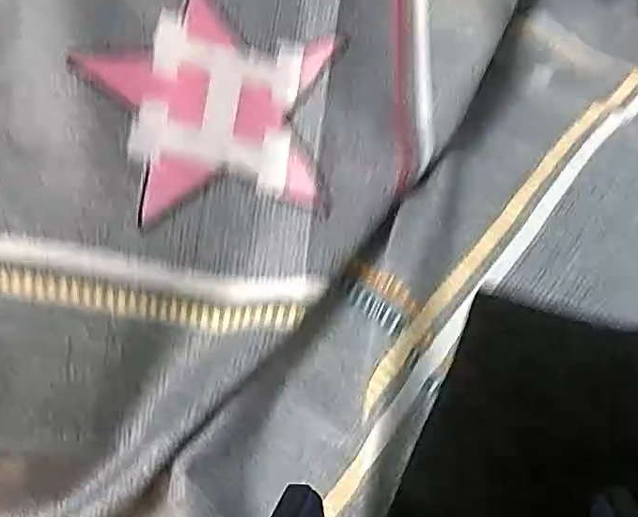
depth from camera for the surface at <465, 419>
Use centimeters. About 16.1 cm
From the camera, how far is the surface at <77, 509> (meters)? About 0.153 m
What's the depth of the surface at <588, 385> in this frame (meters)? About 0.155 m
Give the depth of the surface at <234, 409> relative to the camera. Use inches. About 6.9 in
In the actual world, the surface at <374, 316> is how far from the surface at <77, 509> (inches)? About 4.5 in
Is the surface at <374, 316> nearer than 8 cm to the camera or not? No
